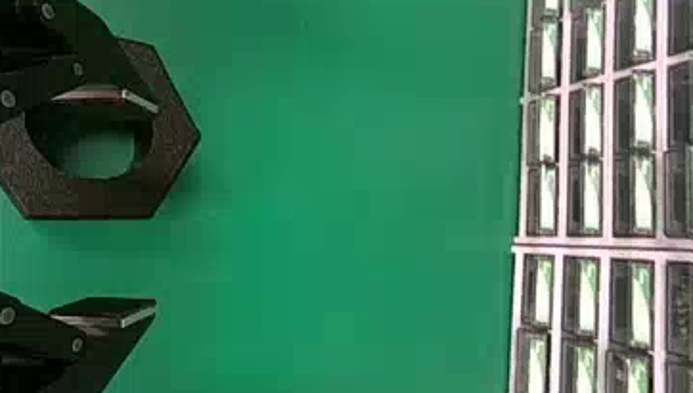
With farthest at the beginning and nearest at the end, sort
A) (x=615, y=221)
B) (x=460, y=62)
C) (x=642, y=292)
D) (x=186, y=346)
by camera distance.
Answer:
(x=460, y=62) > (x=615, y=221) > (x=642, y=292) > (x=186, y=346)

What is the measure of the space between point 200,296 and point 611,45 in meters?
0.44

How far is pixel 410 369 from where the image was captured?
1.214 feet

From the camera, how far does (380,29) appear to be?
0.38 m

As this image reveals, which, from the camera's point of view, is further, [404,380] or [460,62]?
[460,62]

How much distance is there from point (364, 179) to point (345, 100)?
0.224ft

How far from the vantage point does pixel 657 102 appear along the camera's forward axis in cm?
37.1

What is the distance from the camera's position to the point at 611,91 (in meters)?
0.40

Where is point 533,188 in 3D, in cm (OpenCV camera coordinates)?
(20.0, -0.8, 45.1)

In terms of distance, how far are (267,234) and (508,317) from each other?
290 millimetres

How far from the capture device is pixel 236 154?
30.2 cm

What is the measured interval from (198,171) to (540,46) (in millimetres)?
385

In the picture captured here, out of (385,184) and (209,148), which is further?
(385,184)

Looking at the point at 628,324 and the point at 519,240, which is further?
the point at 519,240

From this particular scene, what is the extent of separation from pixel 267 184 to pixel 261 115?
0.05 m

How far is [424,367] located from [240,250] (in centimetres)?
20.7

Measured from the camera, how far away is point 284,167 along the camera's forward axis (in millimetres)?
318

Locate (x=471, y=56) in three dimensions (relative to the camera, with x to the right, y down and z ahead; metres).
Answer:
(0.131, -0.146, 0.441)

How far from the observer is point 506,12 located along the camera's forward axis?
47.7 cm

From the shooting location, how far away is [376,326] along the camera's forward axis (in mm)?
353

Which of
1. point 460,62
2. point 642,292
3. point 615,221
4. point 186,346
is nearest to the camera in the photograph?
point 186,346

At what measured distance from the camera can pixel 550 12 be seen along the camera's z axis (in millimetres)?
456

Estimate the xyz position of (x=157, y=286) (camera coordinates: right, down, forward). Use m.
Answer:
(-0.127, 0.061, 0.272)
